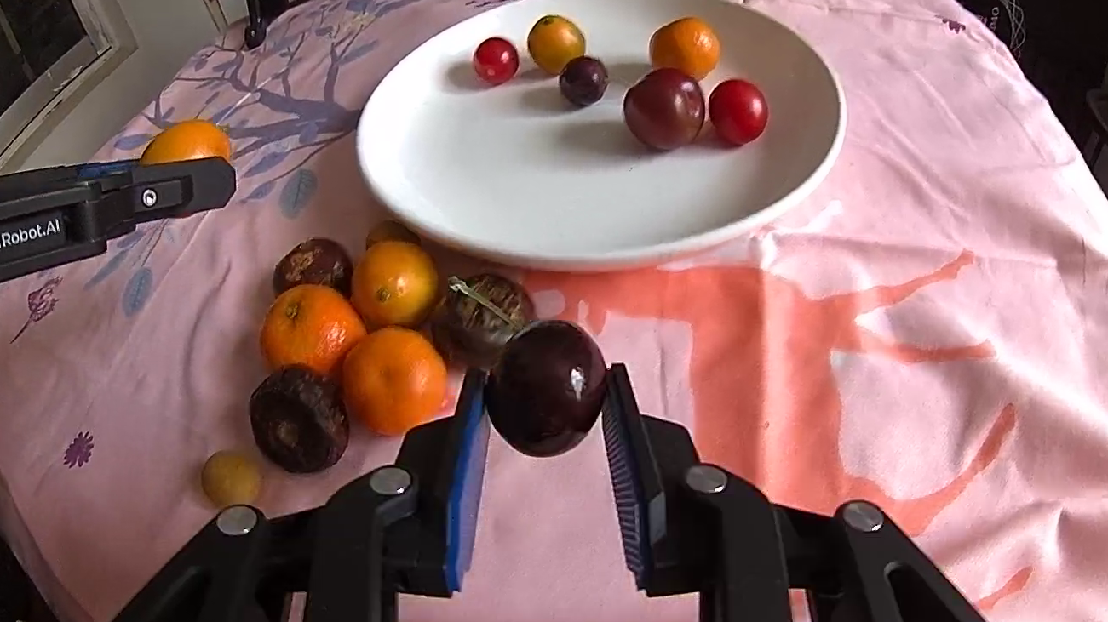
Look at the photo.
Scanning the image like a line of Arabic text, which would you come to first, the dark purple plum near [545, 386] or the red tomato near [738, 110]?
the red tomato

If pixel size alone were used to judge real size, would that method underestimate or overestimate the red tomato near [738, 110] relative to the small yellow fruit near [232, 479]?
underestimate

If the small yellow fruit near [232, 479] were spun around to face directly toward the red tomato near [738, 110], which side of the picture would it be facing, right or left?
right

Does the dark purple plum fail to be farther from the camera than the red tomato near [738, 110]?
yes

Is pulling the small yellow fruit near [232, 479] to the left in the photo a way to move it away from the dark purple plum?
yes

